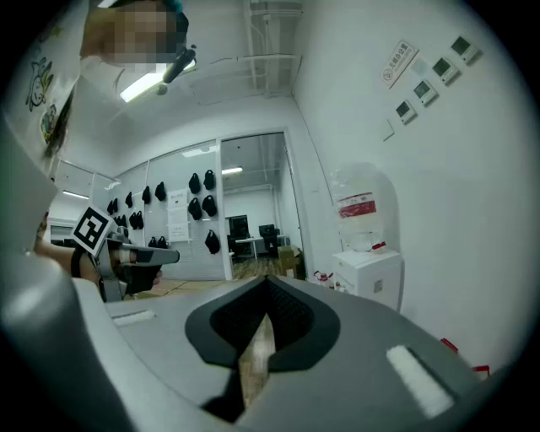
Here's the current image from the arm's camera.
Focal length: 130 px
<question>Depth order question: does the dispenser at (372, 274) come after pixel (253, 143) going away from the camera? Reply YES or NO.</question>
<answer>NO</answer>
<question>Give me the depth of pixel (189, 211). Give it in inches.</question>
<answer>52.6 inches</answer>
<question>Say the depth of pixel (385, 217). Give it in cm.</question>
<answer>50.6 centimeters</answer>
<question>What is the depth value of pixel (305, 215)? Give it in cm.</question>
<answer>139.1 centimeters</answer>
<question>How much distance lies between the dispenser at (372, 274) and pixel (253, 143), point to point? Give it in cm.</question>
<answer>351.0 centimeters</answer>
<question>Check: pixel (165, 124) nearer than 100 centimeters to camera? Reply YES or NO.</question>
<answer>NO</answer>
